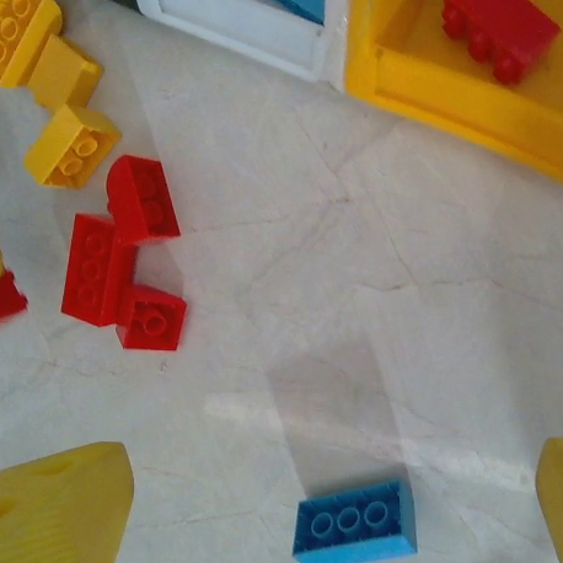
### In the left-right direction, how far is the blue lego at (x=359, y=526) from the fingers?
1.6 centimeters to the right

### Determine if the end effector, advanced 4.7 centimeters along its pointing direction, would still be short of the blue lego at (x=359, y=526).
a: No
b: Yes
b

### Hand frame: the blue lego at (x=359, y=526)'s up/down offset from the tool axis?
a: 15.4 centimeters down
b: 15.4 centimeters up
a

